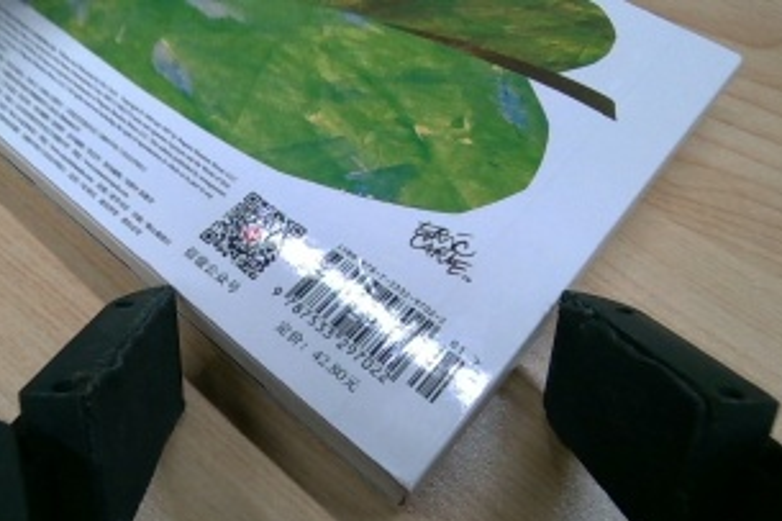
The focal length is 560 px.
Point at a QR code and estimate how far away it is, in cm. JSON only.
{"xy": [247, 234], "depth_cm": 9.1}
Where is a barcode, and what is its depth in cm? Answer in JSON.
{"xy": [357, 306], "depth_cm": 8.5}
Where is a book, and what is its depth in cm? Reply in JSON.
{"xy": [367, 165], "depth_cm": 9.8}
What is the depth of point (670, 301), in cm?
11.5
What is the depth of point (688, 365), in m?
0.07
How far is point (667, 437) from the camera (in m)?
0.07
